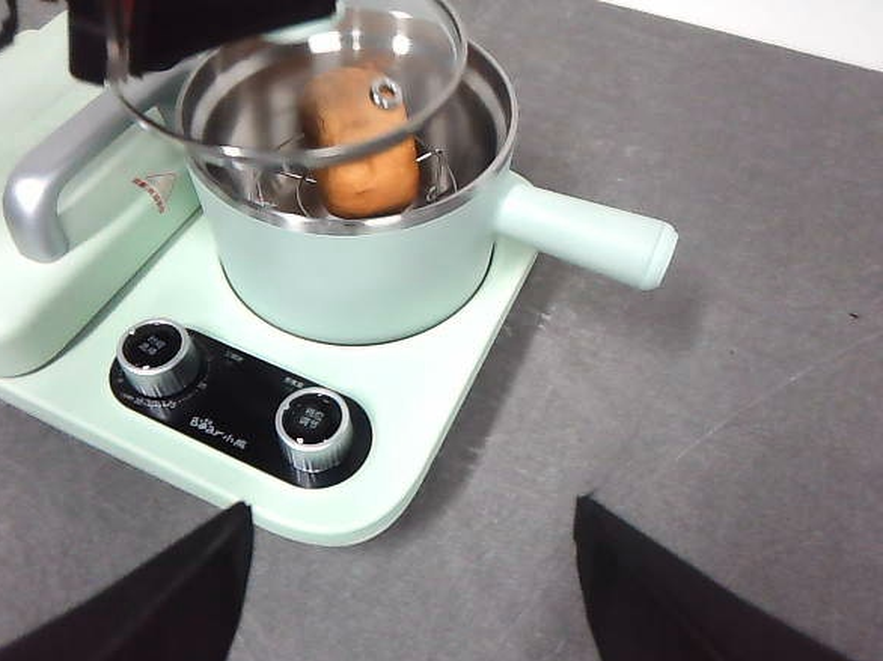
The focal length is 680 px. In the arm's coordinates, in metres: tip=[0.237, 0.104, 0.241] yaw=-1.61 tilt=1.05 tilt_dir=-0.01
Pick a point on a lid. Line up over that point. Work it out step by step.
Lid: at (297, 77)
Spot straight below the gripper: below the image
Offset right in the image ≈ -0.065 m
Offset up in the image ≈ 0.279 m
Image right, in the arm's axes = (cos(yaw), sin(yaw)) = (cos(-1.61), sin(-1.61)) = (-0.039, -0.999)
Image up, in the arm's axes = (-sin(yaw), cos(yaw)) = (0.999, -0.039)
Move = offset right × image right + offset up × image up = -0.065 × (-0.039, -0.999) + 0.279 × (0.999, -0.039) = (0.281, 0.054) m
Target = tip + move = (0.237, 0.104) + (0.281, 0.054) = (0.518, 0.158) m
Distance to move = √(0.281² + 0.054²) = 0.286 m
Lined up before moving (within 0.02 m)? 0.286 ≥ 0.02, so no
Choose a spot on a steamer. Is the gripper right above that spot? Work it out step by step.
Steamer: at (372, 271)
Spot straight below the gripper: below the image
Offset right in the image ≈ -0.022 m
Offset up in the image ≈ 0.164 m
Image right, in the arm's axes = (cos(yaw), sin(yaw)) = (cos(-1.61), sin(-1.61)) = (-0.039, -0.999)
Image up, in the arm's axes = (-sin(yaw), cos(yaw)) = (0.999, -0.039)
Move = offset right × image right + offset up × image up = -0.022 × (-0.039, -0.999) + 0.164 × (0.999, -0.039) = (0.165, 0.016) m
Target = tip + move = (0.237, 0.104) + (0.165, 0.016) = (0.402, 0.120) m
Distance to move = √(0.165² + 0.016²) = 0.166 m
Lined up (within 0.02 m)? 0.166 ≥ 0.02, so no
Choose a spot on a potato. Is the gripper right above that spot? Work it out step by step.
Potato: at (371, 184)
Spot straight below the gripper: below the image
Offset right in the image ≈ -0.024 m
Offset up in the image ≈ 0.206 m
Image right, in the arm's axes = (cos(yaw), sin(yaw)) = (cos(-1.61), sin(-1.61)) = (-0.039, -0.999)
Image up, in the arm's axes = (-sin(yaw), cos(yaw)) = (0.999, -0.039)
Move = offset right × image right + offset up × image up = -0.024 × (-0.039, -0.999) + 0.206 × (0.999, -0.039) = (0.207, 0.016) m
Target = tip + move = (0.237, 0.104) + (0.207, 0.016) = (0.444, 0.120) m
Distance to move = √(0.207² + 0.016²) = 0.208 m
Lined up (within 0.02 m)? 0.208 ≥ 0.02, so no
